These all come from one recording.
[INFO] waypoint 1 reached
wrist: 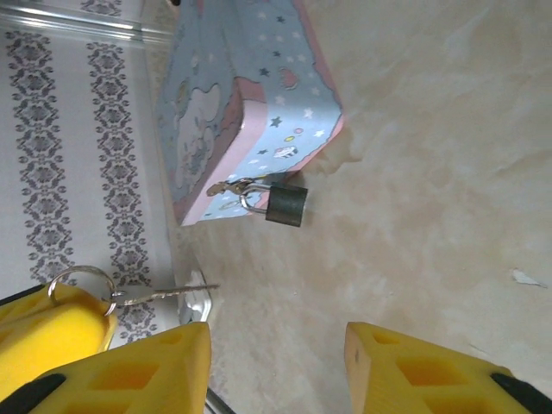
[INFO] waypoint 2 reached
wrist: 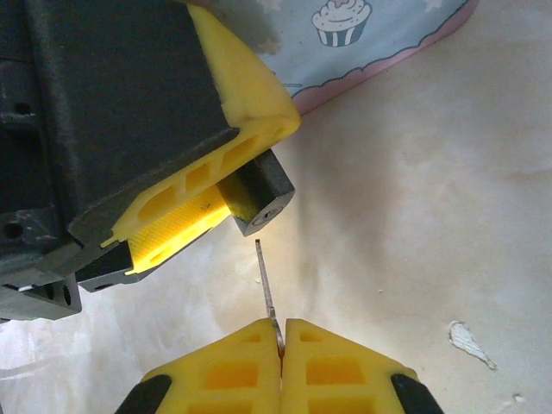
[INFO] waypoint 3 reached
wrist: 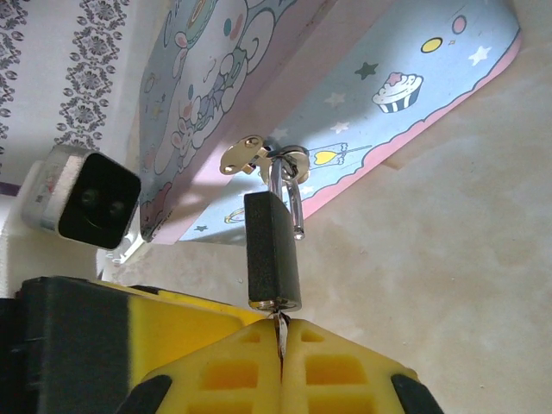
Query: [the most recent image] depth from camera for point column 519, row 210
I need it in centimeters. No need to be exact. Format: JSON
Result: {"answer_cm": 11}
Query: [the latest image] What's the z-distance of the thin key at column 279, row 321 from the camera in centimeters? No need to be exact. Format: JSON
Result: {"answer_cm": 9}
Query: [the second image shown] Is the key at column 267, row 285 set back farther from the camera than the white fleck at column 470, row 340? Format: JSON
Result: {"answer": true}
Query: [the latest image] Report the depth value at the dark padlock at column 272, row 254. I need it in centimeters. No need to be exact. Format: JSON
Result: {"answer_cm": 9}
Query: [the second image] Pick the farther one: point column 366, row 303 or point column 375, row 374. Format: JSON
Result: {"answer": "point column 366, row 303"}
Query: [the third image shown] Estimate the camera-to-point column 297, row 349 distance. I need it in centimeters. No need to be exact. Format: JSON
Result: {"answer_cm": 7}
